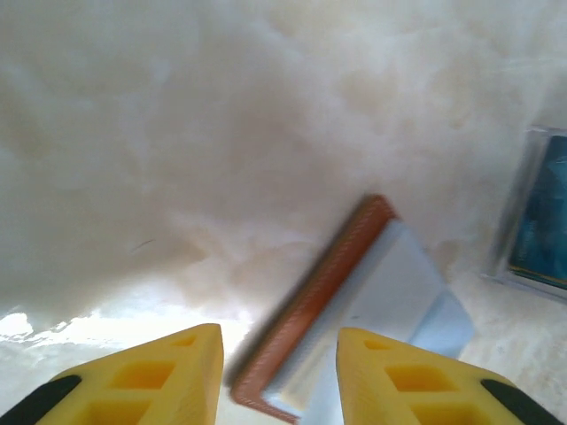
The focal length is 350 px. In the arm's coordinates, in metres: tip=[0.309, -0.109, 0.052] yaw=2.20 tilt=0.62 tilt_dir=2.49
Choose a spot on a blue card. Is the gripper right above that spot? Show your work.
Blue card: at (542, 220)
Spot straight below the gripper: (218, 285)
Gap right in the image: about 0.213 m
Gap up in the image: about -0.005 m, ignoring height (the point only appears above the landing spot because of the viewpoint)
Image right, in the arm's axes = (cos(yaw), sin(yaw)) = (cos(2.20), sin(2.20)) = (-0.589, 0.808)
Image up, in the arm's axes = (-sin(yaw), cos(yaw)) = (-0.808, -0.589)
Move = gap right * image right + gap up * image up = 0.213 * (-0.589, 0.808) + (-0.005) * (-0.808, -0.589) = (-0.121, 0.175) m
Target = tip + move = (0.309, -0.109) + (-0.121, 0.175) = (0.188, 0.066) m
Length of the move = sqrt((-0.121)^2 + 0.175^2) = 0.213 m
Lined up (within 0.02 m)? 0.213 >= 0.02, so no
